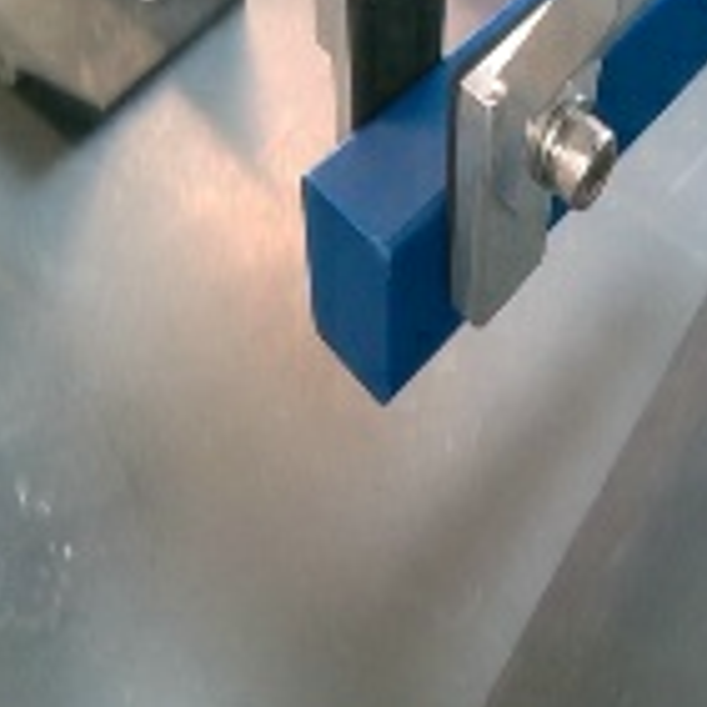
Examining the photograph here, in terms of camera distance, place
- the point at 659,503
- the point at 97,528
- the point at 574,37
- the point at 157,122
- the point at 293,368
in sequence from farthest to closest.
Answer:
the point at 157,122, the point at 293,368, the point at 97,528, the point at 659,503, the point at 574,37

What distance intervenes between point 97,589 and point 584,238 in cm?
18.3

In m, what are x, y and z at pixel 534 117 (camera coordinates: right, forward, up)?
(0.026, 0.110, 0.025)

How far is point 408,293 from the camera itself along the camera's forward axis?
0.134 metres

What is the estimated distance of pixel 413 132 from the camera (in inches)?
5.46

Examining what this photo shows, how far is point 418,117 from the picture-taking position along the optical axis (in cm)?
14.1

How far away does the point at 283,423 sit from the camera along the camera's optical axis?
0.243 m

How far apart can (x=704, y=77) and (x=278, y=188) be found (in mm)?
181

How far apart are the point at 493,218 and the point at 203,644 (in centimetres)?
13.1

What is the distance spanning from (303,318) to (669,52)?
0.133 meters

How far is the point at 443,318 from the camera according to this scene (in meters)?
0.143

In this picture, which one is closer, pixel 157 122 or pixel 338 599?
pixel 338 599

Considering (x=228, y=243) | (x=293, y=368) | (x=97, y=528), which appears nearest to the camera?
(x=97, y=528)

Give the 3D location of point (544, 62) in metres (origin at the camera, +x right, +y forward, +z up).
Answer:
(0.026, 0.106, 0.030)

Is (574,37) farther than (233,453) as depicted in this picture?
No

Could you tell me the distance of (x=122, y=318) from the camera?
260 millimetres

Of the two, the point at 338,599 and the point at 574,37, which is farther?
the point at 338,599

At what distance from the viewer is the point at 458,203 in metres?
0.125

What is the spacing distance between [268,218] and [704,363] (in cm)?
15.0

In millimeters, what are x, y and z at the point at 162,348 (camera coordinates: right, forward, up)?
(-61, 255, 1)

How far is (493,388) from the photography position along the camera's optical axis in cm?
24.8

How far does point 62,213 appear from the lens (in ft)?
0.922

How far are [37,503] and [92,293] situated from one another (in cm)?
5.9
